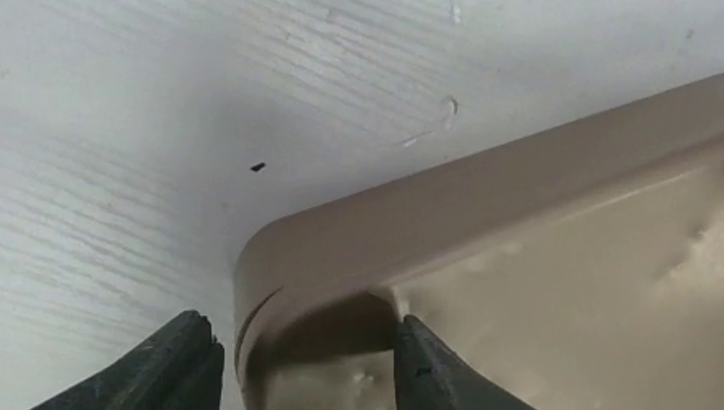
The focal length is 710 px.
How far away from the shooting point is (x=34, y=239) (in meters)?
0.198

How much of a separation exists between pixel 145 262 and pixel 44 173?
0.125ft

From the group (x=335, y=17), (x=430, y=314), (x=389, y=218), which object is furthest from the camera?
(x=335, y=17)

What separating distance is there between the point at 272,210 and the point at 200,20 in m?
0.057

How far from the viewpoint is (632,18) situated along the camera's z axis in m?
0.214

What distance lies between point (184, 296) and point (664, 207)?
0.134 metres

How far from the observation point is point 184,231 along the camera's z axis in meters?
0.206

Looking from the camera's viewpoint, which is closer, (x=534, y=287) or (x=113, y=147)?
(x=534, y=287)

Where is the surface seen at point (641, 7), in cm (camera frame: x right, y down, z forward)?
(8.2, -5.8, 21.4)

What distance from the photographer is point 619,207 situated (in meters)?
0.156

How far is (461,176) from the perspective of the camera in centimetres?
19.6

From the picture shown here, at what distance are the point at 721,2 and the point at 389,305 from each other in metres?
0.148

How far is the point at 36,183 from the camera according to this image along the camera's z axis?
0.195m

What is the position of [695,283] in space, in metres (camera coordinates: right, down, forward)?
(0.075, 0.018, 0.161)

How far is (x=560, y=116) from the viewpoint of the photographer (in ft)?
0.715

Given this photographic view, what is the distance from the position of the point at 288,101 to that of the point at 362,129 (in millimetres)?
23

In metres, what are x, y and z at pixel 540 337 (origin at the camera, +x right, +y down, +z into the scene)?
(0.039, 0.029, 0.156)

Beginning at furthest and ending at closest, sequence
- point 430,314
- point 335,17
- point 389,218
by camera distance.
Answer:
point 335,17 > point 389,218 > point 430,314

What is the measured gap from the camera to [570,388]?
0.516 ft

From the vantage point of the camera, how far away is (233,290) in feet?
0.697

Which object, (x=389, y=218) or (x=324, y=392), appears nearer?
(x=324, y=392)

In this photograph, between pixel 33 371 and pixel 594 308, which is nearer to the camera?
pixel 594 308

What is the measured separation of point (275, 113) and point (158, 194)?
0.041 metres
